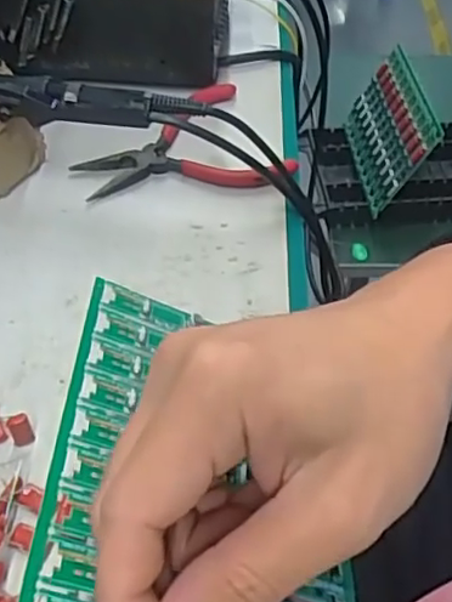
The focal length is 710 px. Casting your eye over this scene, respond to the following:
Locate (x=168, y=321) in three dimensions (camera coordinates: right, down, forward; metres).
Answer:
(-0.026, 0.009, 0.317)

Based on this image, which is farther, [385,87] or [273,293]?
[385,87]

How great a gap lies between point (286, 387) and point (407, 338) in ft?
0.173

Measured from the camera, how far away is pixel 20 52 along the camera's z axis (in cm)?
44.3

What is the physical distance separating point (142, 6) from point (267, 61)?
10.7 cm

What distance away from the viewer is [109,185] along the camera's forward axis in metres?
0.408

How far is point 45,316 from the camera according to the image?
355mm

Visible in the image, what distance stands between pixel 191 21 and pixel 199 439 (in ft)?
1.029

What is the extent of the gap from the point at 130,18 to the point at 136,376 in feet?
0.806

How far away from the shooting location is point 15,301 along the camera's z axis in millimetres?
359

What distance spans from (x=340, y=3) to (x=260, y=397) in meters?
2.046

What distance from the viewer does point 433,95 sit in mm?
991

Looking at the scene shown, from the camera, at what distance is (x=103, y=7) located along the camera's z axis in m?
0.417

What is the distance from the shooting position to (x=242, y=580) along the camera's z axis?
0.194 metres

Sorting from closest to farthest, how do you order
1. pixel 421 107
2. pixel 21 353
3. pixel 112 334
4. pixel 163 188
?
1. pixel 112 334
2. pixel 21 353
3. pixel 163 188
4. pixel 421 107

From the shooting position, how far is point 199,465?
0.190m

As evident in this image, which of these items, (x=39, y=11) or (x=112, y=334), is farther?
(x=39, y=11)

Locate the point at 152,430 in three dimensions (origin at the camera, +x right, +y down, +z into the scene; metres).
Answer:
(-0.019, 0.034, 0.192)

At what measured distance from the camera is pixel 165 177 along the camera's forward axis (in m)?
0.416

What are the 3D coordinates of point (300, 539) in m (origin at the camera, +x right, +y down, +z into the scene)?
(0.020, 0.063, 0.195)

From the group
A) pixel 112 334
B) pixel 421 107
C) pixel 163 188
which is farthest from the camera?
pixel 421 107

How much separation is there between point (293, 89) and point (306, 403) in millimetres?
374
